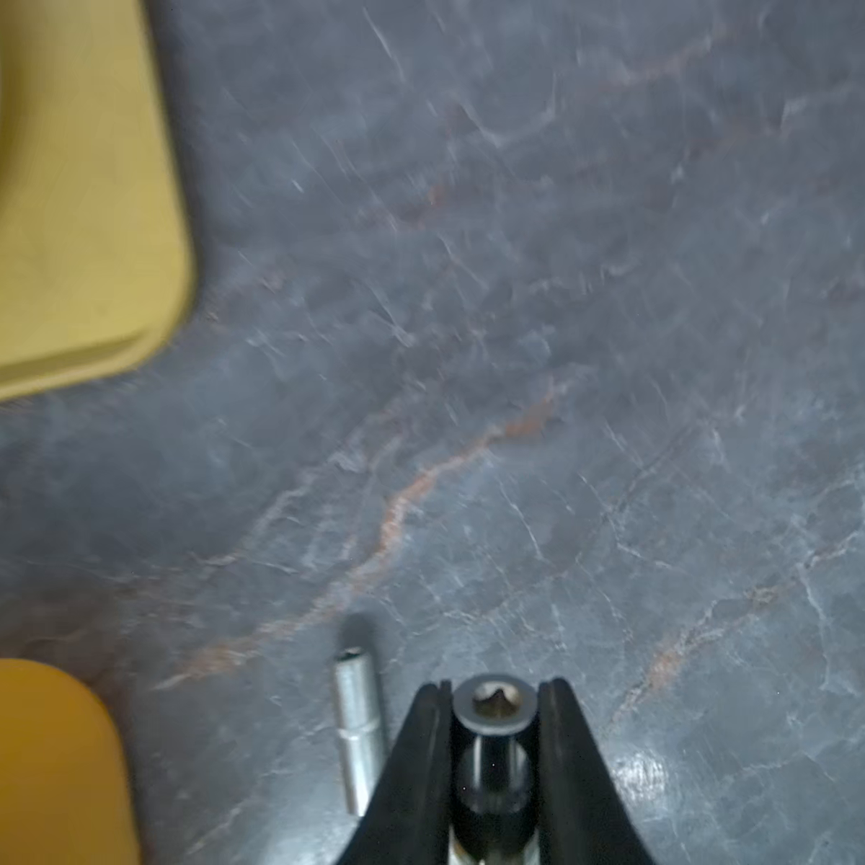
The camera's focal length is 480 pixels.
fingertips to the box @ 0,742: 132 millimetres to the left, 39 millimetres down, 17 millimetres forward
